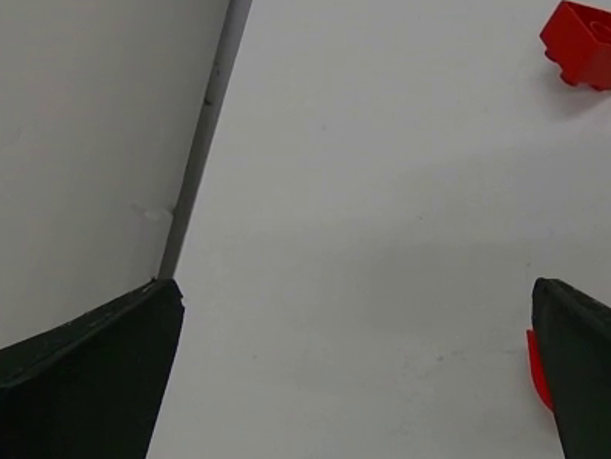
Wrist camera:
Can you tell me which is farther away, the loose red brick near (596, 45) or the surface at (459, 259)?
surface at (459, 259)
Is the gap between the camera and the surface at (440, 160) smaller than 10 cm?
Nope.
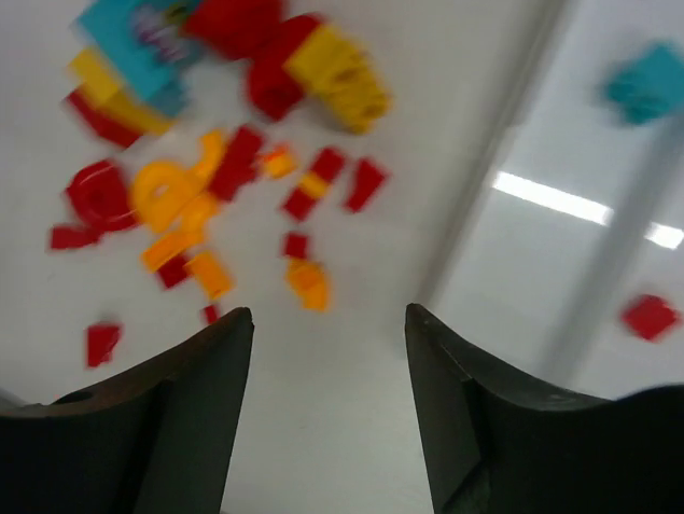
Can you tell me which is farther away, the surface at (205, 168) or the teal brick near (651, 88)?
surface at (205, 168)
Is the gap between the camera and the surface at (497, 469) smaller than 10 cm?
Yep.
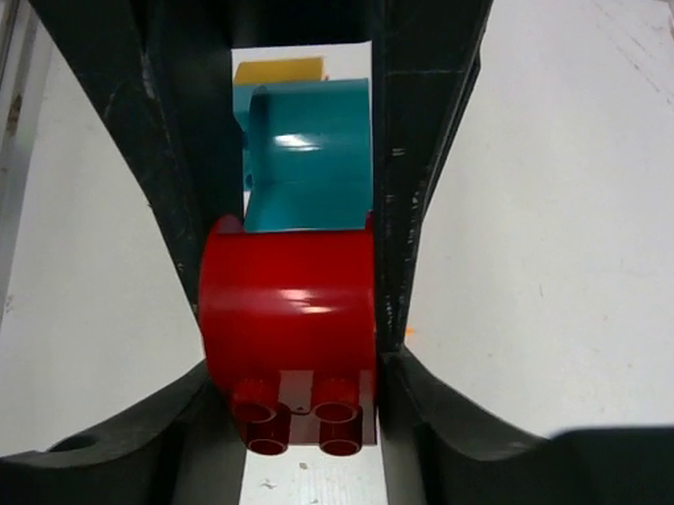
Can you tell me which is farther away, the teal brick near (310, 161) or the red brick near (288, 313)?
teal brick
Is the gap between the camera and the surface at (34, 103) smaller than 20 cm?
Nope.
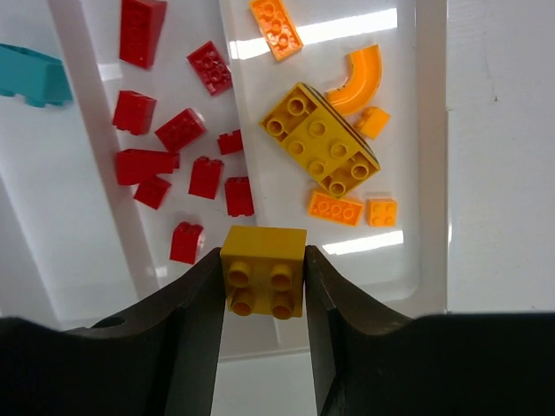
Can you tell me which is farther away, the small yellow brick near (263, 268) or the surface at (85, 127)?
surface at (85, 127)
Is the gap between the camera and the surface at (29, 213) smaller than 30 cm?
Yep.
